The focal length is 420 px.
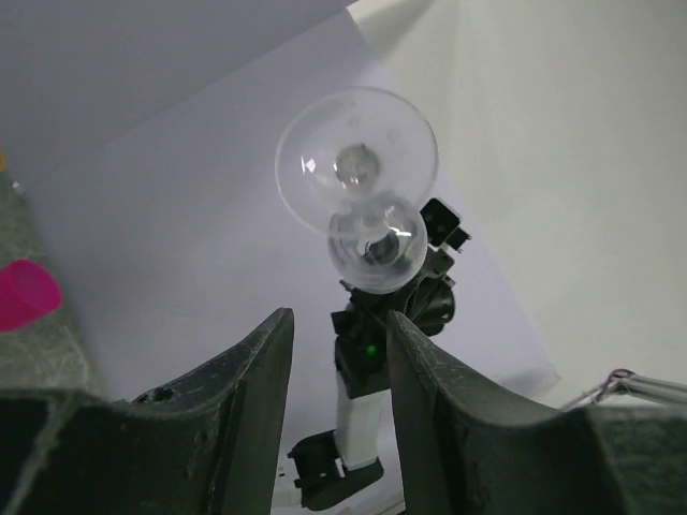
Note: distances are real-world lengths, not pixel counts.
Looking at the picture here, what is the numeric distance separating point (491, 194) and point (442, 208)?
568 millimetres

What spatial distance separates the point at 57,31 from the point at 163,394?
0.874m

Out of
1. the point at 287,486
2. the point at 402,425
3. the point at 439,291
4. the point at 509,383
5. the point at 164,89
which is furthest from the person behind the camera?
the point at 164,89

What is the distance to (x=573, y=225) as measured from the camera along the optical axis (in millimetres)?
944

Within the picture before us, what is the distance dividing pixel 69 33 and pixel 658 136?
1.253m

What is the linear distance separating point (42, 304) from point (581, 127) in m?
1.134

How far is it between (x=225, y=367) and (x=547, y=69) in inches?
46.36

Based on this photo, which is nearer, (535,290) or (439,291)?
(439,291)

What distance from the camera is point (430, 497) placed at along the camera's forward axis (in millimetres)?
81

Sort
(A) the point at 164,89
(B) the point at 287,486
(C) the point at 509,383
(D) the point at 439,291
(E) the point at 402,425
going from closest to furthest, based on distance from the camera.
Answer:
(E) the point at 402,425 → (D) the point at 439,291 → (B) the point at 287,486 → (C) the point at 509,383 → (A) the point at 164,89

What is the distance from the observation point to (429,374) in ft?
0.291

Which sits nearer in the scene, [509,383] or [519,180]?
[509,383]

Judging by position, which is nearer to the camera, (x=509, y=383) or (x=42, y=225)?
(x=509, y=383)

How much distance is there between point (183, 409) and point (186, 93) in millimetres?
1063

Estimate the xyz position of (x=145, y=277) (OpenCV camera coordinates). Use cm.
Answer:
(-43.9, 3.8, 93.1)

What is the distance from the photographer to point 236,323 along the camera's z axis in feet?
2.964

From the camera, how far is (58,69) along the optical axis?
763 millimetres

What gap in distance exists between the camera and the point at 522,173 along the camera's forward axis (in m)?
0.969

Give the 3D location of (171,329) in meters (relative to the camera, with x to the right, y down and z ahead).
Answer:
(-0.373, 0.152, 0.910)

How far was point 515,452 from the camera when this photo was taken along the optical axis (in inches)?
1.79

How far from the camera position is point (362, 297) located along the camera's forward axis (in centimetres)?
38.3

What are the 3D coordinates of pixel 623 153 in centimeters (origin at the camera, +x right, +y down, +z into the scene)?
(66.0, -25.0, 97.6)

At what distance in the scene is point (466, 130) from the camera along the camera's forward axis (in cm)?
98.9
